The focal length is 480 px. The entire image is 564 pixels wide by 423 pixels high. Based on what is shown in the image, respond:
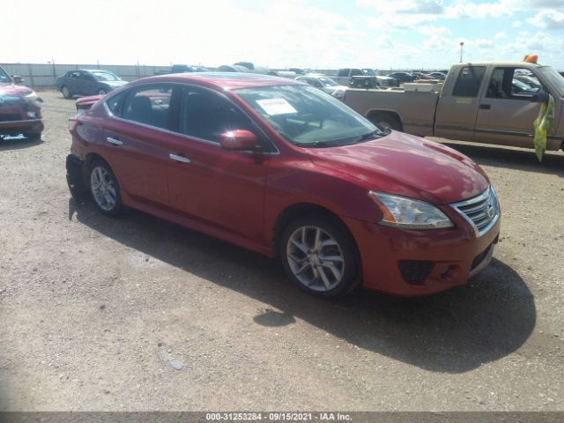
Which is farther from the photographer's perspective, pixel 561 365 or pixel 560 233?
pixel 560 233

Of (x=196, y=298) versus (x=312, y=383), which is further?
(x=196, y=298)

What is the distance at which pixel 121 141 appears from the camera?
493cm

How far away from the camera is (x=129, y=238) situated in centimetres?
495

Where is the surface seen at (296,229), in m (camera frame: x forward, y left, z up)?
(3.65, -0.11, -0.14)

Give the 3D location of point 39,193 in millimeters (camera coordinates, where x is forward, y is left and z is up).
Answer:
(6469, 3295, 245)

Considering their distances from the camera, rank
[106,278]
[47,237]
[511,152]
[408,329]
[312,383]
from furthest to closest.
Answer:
[511,152] → [47,237] → [106,278] → [408,329] → [312,383]

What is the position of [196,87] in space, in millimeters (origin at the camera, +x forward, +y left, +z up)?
(4426, 790, 1150)

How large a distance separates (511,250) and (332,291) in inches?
84.8

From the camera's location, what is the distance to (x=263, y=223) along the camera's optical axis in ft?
12.7

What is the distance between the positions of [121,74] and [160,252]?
3967 centimetres

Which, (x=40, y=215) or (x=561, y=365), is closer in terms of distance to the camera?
(x=561, y=365)

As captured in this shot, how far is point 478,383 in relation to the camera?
109 inches

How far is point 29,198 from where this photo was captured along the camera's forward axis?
20.5ft

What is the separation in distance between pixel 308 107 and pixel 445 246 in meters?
1.92

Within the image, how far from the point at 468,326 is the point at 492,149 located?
26.1 ft

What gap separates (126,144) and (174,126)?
71cm

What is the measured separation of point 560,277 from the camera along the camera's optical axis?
13.4 ft

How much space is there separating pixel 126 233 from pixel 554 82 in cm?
758

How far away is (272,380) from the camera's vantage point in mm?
2818

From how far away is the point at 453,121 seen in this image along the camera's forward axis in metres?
9.17

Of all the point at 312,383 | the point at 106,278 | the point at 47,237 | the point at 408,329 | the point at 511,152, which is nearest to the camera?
the point at 312,383

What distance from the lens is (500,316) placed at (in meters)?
3.50
